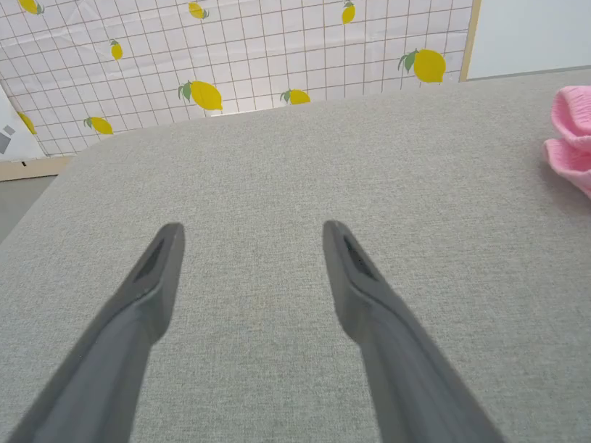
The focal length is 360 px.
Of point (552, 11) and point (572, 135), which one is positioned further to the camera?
point (552, 11)

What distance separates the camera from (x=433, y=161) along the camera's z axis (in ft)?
1.099

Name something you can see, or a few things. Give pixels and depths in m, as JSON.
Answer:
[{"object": "lemon-patterned grid panel", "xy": [225, 40], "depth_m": 0.858}]

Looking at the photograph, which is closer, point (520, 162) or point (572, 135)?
point (572, 135)

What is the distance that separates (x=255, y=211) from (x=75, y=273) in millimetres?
164

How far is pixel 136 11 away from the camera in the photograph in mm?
788

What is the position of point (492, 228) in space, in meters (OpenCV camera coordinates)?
(0.137, 0.005, 0.272)

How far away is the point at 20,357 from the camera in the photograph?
228mm

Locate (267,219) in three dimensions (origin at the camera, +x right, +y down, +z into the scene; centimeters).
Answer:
(-2.4, -0.2, 29.8)

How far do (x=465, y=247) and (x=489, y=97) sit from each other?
0.254 metres

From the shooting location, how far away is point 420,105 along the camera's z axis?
0.433 m

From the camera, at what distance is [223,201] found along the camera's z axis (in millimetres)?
322

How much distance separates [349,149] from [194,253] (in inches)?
7.27

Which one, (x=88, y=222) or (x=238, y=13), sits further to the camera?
(x=238, y=13)

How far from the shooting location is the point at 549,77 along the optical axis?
468mm

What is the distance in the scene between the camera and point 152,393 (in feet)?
0.679

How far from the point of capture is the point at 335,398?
203 millimetres

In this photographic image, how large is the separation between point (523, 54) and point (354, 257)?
4.294 ft
